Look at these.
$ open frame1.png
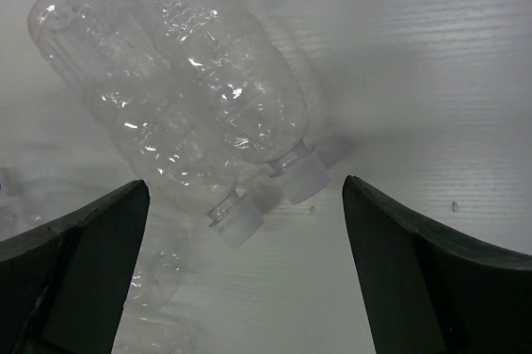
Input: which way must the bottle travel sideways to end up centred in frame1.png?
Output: right
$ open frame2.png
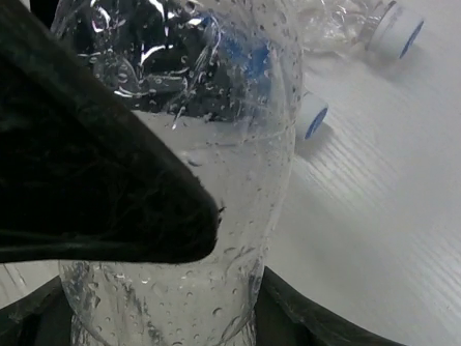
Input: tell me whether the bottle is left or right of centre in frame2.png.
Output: right
